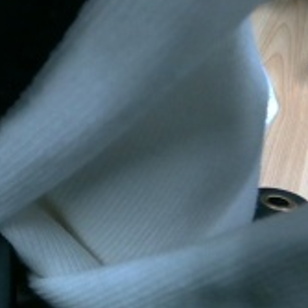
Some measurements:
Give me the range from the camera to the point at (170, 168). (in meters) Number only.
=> 0.070
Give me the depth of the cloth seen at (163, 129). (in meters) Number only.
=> 0.065
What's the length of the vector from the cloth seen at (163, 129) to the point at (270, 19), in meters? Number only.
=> 0.350
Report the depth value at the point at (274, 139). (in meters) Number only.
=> 0.311
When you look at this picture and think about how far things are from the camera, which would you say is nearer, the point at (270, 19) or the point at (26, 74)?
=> point at (26, 74)
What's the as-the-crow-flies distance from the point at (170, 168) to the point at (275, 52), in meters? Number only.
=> 0.317
